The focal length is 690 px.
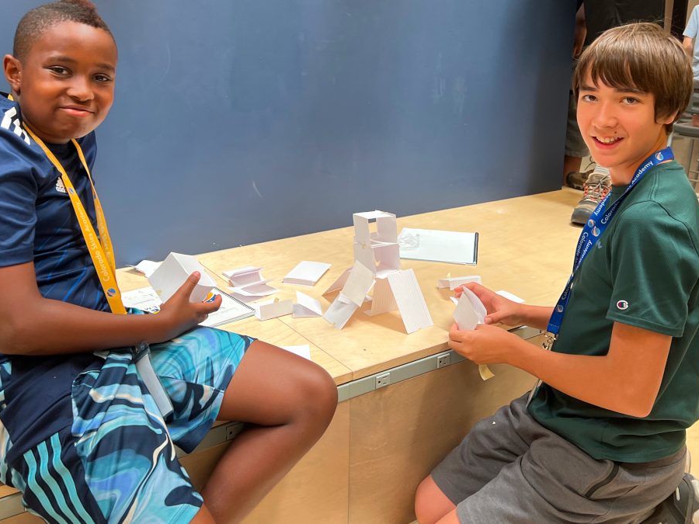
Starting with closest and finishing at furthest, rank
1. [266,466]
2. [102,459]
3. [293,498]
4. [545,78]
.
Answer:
1. [102,459]
2. [266,466]
3. [293,498]
4. [545,78]

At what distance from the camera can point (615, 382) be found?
48.6 inches

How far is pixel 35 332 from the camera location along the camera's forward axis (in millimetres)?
1084

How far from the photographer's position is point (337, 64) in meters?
2.50

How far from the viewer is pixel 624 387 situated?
48.3 inches

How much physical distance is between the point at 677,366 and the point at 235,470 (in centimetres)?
83

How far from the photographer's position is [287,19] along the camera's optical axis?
2.34 metres

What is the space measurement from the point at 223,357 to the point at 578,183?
8.17 feet

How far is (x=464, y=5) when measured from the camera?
9.05ft

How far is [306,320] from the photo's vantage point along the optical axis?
1821mm

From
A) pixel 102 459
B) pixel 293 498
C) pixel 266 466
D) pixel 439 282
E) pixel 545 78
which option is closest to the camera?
pixel 102 459

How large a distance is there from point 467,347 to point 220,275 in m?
0.93

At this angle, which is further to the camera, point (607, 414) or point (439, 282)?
point (439, 282)

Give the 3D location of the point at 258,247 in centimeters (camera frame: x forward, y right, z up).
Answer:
(243, -32, 5)

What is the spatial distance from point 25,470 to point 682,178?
1.22 m

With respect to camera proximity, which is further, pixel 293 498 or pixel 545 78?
pixel 545 78

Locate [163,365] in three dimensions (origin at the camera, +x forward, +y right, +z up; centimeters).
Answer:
(128, -35, -19)

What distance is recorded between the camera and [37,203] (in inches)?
46.1

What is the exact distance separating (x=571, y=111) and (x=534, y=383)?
6.45ft

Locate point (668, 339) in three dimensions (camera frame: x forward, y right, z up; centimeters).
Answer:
(119, 55, -13)

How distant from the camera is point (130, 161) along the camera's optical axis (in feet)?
7.06

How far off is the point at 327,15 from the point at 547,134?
1298mm

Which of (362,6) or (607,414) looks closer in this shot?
(607,414)
